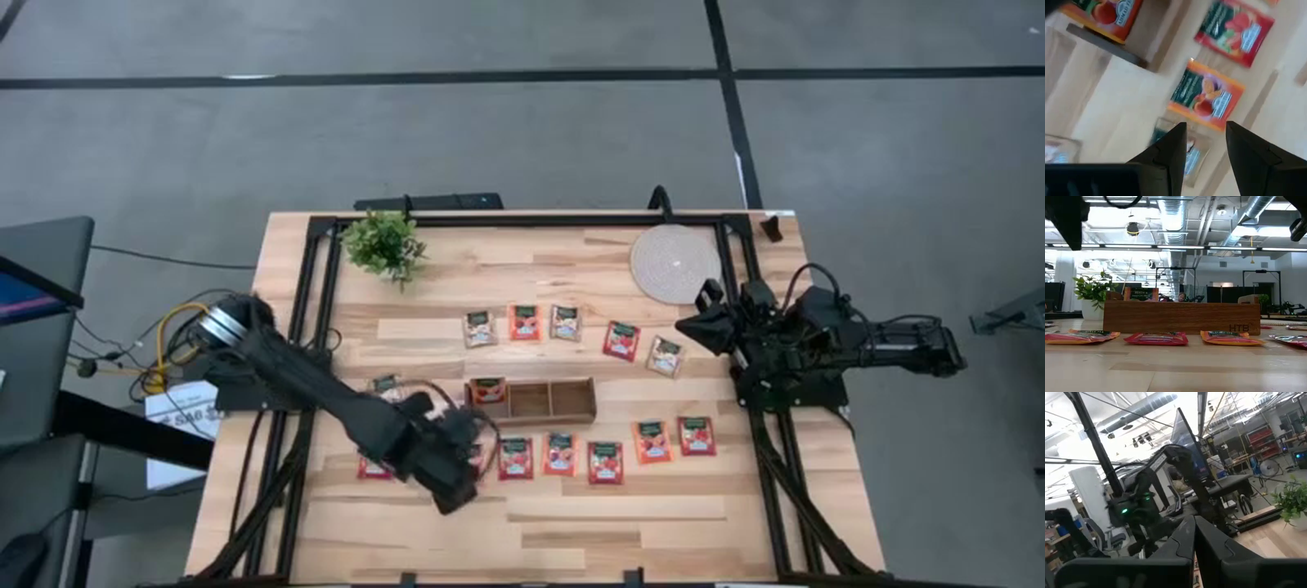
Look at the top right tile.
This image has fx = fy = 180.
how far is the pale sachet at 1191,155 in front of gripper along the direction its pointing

Approx. 8.7cm.

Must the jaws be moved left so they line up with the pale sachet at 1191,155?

Yes.

